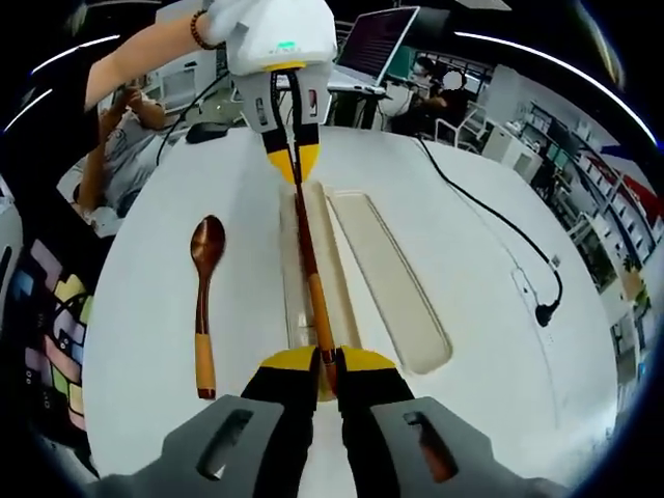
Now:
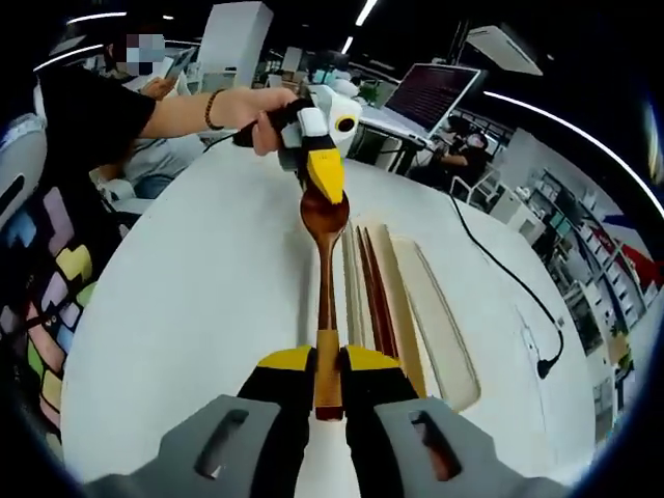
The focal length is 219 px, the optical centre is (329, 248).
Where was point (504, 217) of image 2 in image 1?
[497, 153]
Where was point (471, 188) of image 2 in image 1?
[457, 128]
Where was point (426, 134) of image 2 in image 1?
[375, 82]
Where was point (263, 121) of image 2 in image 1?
moved
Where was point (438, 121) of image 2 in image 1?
[383, 68]
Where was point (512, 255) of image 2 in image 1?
[498, 191]
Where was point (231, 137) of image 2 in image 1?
[185, 136]
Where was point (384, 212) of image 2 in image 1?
[334, 170]
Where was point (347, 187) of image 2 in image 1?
hidden
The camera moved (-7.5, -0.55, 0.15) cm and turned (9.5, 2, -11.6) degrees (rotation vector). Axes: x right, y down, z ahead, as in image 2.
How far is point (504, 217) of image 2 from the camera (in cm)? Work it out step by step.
Same point in image 1: (497, 153)
Lens distortion: too large to triangulate
Depth by eye ≈ 227.5 cm
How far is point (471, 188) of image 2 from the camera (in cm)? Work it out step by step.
Same point in image 1: (457, 128)
Lens distortion: too large to triangulate
Depth by eye ≈ 174.6 cm
